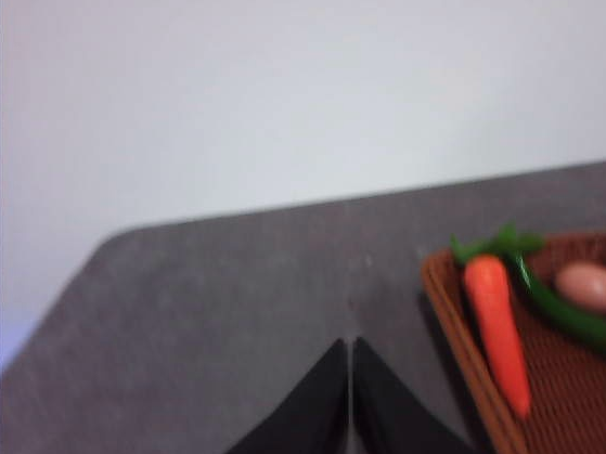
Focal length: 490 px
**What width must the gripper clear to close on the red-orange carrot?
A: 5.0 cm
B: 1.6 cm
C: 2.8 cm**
C

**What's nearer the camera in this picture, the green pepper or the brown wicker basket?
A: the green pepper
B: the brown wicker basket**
B

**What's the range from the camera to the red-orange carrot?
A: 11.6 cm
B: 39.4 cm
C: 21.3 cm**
B

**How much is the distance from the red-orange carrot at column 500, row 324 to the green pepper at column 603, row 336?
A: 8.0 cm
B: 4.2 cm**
A

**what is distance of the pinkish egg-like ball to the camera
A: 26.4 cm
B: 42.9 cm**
B

